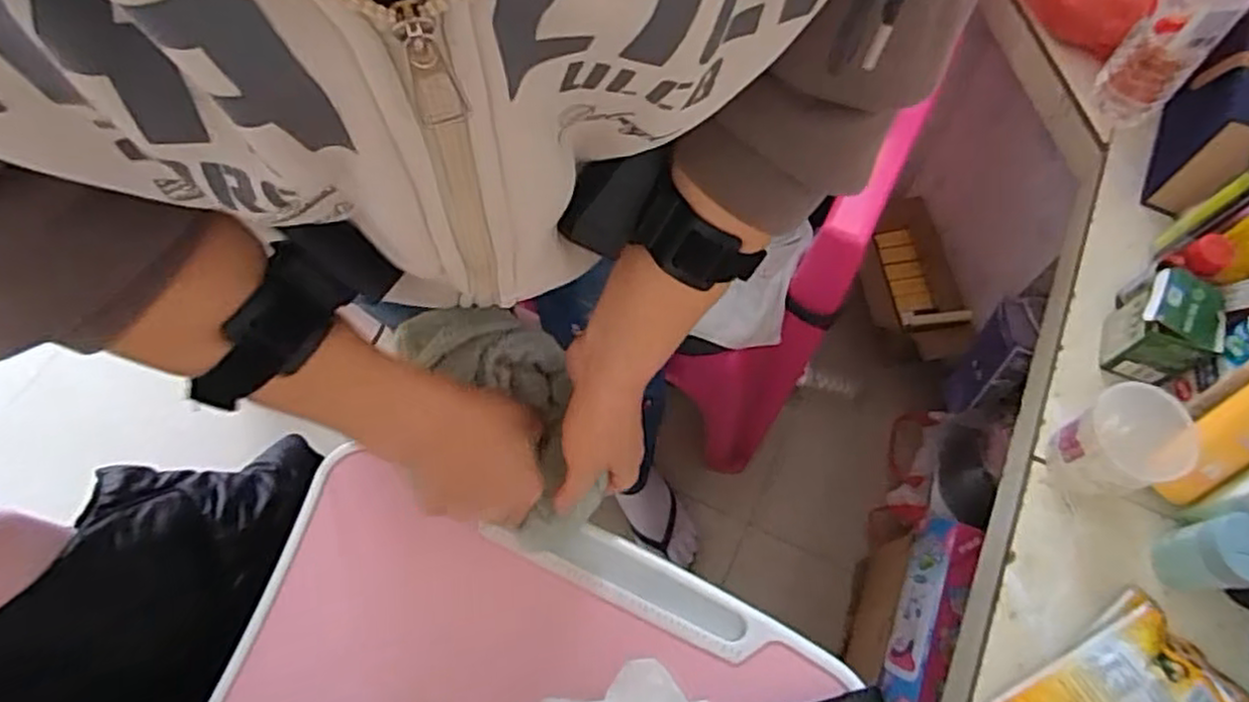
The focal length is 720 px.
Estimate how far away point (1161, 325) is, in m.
0.585
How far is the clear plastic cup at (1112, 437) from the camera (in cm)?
58.0
